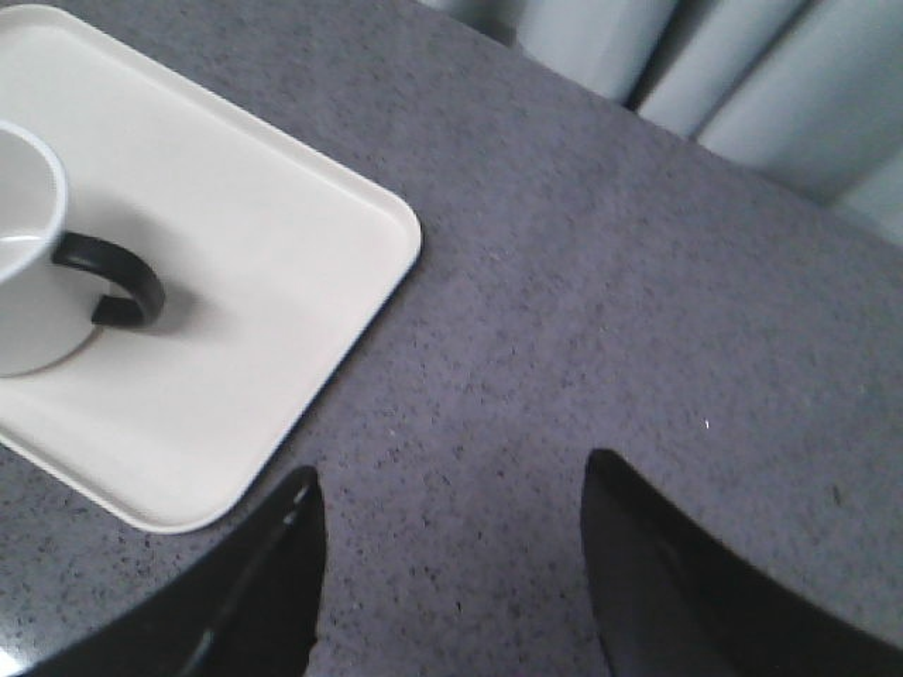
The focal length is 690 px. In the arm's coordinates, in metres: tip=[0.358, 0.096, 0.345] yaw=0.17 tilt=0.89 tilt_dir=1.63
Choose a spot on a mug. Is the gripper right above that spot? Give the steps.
Mug: pixel (54, 306)
Going straight down, the gripper lands at: (397, 643)
Error right in the image ≈ -0.153 m
Error up in the image ≈ 0.127 m
Image right, in the arm's axes = (cos(yaw), sin(yaw)) = (cos(0.17), sin(0.17)) = (0.986, 0.169)
Image up, in the arm's axes = (-sin(yaw), cos(yaw)) = (-0.169, 0.986)
Move = error right × image right + error up × image up = -0.153 × (0.986, 0.169) + 0.127 × (-0.169, 0.986) = (-0.172, 0.099) m
Goal = tip + move = (0.358, 0.096) + (-0.172, 0.099) = (0.186, 0.195) m
Distance to move = √((-0.172)² + 0.099²) = 0.198 m
Lined up (within 0.02 m)? 0.198 ≥ 0.02, so no
